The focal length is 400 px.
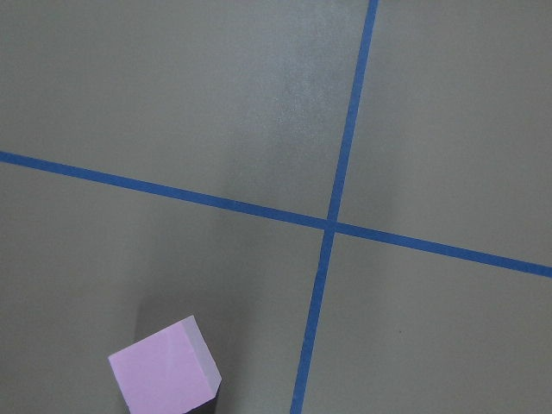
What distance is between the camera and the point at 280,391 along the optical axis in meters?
0.358

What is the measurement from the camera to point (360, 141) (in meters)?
0.403

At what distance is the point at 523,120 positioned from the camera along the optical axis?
41.2 cm

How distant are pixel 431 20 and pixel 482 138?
0.461 feet

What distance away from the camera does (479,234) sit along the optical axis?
0.389 metres

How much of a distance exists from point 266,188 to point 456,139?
20.1 centimetres

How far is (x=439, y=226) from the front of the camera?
39.0 centimetres

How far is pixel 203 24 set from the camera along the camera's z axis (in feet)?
1.382

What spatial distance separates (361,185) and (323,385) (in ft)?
0.629

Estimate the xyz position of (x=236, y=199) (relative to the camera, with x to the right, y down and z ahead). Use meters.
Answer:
(-0.038, -0.006, 0.389)

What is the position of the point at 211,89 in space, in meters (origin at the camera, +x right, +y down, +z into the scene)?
(-0.066, -0.119, 0.408)

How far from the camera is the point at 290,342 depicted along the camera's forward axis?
1.201 ft

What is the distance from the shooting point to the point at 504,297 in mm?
379

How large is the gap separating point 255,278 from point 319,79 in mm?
213

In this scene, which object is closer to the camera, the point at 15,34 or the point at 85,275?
the point at 85,275

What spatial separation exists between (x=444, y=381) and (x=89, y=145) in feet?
1.333

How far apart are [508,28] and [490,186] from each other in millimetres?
181

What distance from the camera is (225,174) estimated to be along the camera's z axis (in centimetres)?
39.3

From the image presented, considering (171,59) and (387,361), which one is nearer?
(387,361)

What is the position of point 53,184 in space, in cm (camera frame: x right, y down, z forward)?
(-21.7, -2.1, 38.6)

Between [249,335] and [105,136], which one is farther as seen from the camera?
[105,136]
